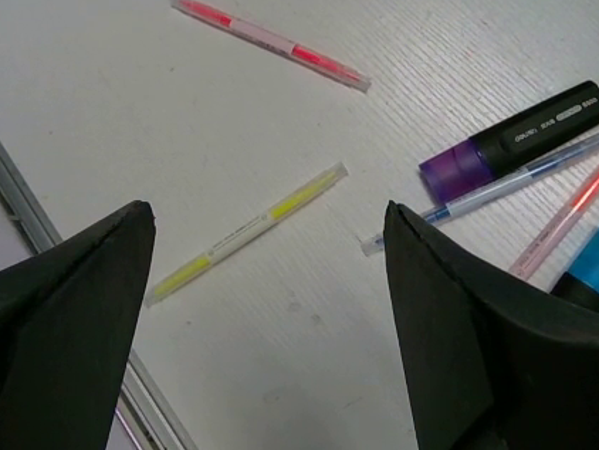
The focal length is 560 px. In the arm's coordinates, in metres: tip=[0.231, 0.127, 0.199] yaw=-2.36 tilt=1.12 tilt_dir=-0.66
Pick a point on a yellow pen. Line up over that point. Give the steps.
Yellow pen: at (324, 180)
Going straight down, the gripper lands at: (360, 250)
Gap right in the image ≈ -0.021 m
Gap up in the image ≈ 0.041 m
Image right, in the arm's axes = (cos(yaw), sin(yaw)) = (cos(-2.36), sin(-2.36)) = (-0.710, -0.704)
Image up, in the arm's axes = (-sin(yaw), cos(yaw)) = (0.704, -0.710)
Move = gap right * image right + gap up * image up = -0.021 * (-0.710, -0.704) + 0.041 * (0.704, -0.710) = (0.044, -0.014) m
New position = tip + move = (0.231, 0.127) + (0.044, -0.014) = (0.275, 0.113) m
Length of the move = sqrt(0.044^2 + (-0.014)^2) = 0.046 m
Already lined up (within 0.02 m)? 0.046 >= 0.02, so no
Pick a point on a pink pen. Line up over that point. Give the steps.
Pink pen: at (257, 36)
Going straight down, the gripper lands at: (360, 250)
Gap right in the image ≈ -0.064 m
Gap up in the image ≈ 0.138 m
Image right, in the arm's axes = (cos(yaw), sin(yaw)) = (cos(-2.36), sin(-2.36)) = (-0.710, -0.704)
Image up, in the arm's axes = (-sin(yaw), cos(yaw)) = (0.704, -0.710)
Move = gap right * image right + gap up * image up = -0.064 * (-0.710, -0.704) + 0.138 * (0.704, -0.710) = (0.143, -0.053) m
New position = tip + move = (0.231, 0.127) + (0.143, -0.053) = (0.374, 0.074) m
Length of the move = sqrt(0.143^2 + (-0.053)^2) = 0.153 m
Already lined up (within 0.02 m)? 0.153 >= 0.02, so no
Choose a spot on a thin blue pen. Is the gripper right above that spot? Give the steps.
Thin blue pen: at (582, 149)
Going straight down, the gripper lands at: (360, 250)
Gap right in the image ≈ 0.123 m
Gap up in the image ≈ 0.053 m
Image right, in the arm's axes = (cos(yaw), sin(yaw)) = (cos(-2.36), sin(-2.36)) = (-0.710, -0.704)
Image up, in the arm's axes = (-sin(yaw), cos(yaw)) = (0.704, -0.710)
Move = gap right * image right + gap up * image up = 0.123 * (-0.710, -0.704) + 0.053 * (0.704, -0.710) = (-0.050, -0.124) m
New position = tip + move = (0.231, 0.127) + (-0.050, -0.124) = (0.181, 0.003) m
Length of the move = sqrt((-0.050)^2 + (-0.124)^2) = 0.134 m
Lined up (within 0.02 m)? 0.134 >= 0.02, so no
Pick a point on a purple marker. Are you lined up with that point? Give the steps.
Purple marker: at (541, 128)
Going straight down, the gripper lands at: (360, 250)
Gap right in the image ≈ 0.101 m
Gap up in the image ≈ 0.063 m
Image right, in the arm's axes = (cos(yaw), sin(yaw)) = (cos(-2.36), sin(-2.36)) = (-0.710, -0.704)
Image up, in the arm's axes = (-sin(yaw), cos(yaw)) = (0.704, -0.710)
Move = gap right * image right + gap up * image up = 0.101 * (-0.710, -0.704) + 0.063 * (0.704, -0.710) = (-0.027, -0.116) m
New position = tip + move = (0.231, 0.127) + (-0.027, -0.116) = (0.204, 0.011) m
Length of the move = sqrt((-0.027)^2 + (-0.116)^2) = 0.119 m
Lined up (within 0.02 m)? 0.119 >= 0.02, so no
